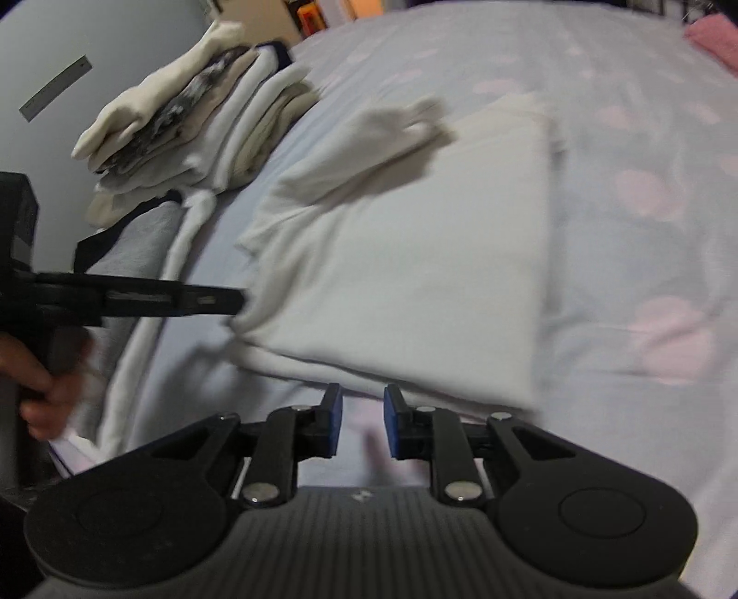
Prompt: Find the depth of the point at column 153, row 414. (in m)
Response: 0.257

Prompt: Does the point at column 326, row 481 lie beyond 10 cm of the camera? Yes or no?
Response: Yes

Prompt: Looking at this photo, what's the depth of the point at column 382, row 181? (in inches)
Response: 10.7

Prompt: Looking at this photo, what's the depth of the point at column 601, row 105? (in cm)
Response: 29.4

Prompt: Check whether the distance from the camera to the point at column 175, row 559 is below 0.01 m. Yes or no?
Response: No

